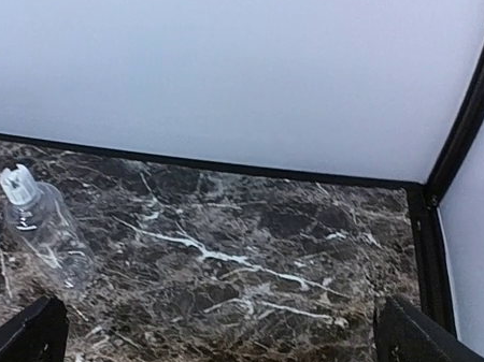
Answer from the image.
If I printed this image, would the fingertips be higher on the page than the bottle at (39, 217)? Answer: No.
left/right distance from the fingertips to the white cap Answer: It comes to 7.5 inches left.
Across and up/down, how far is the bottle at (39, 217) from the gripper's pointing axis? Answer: Move the gripper 7.1 inches left and 5.0 inches down.
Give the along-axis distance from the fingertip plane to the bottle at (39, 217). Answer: About 7.8 inches, forward only.
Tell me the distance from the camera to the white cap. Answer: Roughly 12.2 inches.
